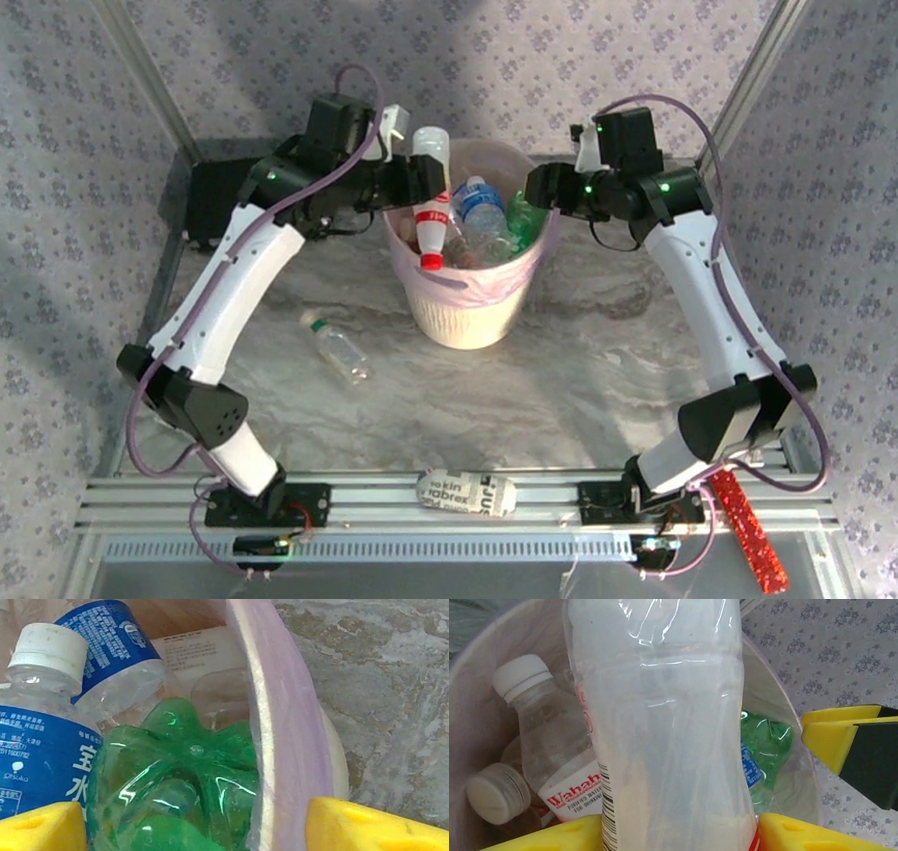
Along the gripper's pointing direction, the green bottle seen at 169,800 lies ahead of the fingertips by 1.3 centimeters.
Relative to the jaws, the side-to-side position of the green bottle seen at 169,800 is 0.7 centimeters left.
